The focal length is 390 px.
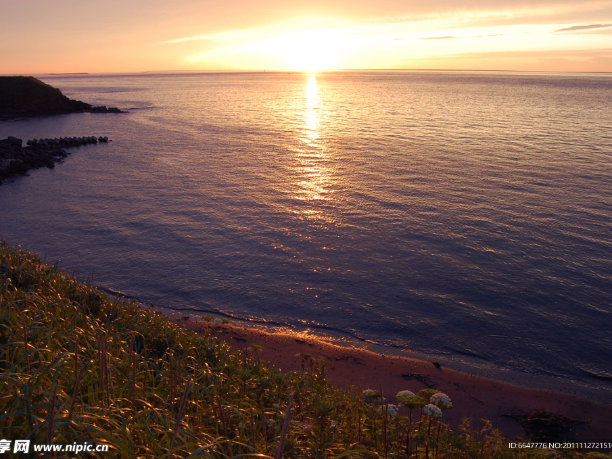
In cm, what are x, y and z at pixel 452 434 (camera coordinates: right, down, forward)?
(216, 302, 576)

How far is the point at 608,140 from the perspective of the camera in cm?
4013

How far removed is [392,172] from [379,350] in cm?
2071

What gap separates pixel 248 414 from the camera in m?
5.22

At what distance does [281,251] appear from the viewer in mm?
17925

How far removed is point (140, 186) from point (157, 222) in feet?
27.3

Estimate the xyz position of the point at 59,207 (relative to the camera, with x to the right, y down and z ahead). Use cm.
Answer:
(-1504, -136, 2418)

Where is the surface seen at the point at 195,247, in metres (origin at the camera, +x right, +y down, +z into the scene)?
(-5.15, 0.82, 18.44)

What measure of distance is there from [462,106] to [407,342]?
76.2m

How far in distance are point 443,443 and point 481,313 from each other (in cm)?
898

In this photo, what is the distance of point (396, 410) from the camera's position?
5.99 meters

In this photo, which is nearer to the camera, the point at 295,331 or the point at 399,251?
the point at 295,331

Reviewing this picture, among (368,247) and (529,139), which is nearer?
(368,247)

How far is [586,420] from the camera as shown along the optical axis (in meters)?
9.21

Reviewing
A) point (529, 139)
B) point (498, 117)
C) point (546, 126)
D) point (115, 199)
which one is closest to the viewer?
point (115, 199)

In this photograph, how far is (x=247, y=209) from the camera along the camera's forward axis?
23163mm

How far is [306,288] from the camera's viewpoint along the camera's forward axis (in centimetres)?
1495

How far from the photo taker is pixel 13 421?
3.73 metres

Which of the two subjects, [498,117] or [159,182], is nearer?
[159,182]

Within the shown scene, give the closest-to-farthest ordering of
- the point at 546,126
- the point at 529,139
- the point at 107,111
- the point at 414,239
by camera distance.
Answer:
the point at 414,239, the point at 529,139, the point at 546,126, the point at 107,111

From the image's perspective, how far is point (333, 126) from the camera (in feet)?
184

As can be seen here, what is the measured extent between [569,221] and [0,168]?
39592mm

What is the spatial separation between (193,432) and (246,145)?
134 feet
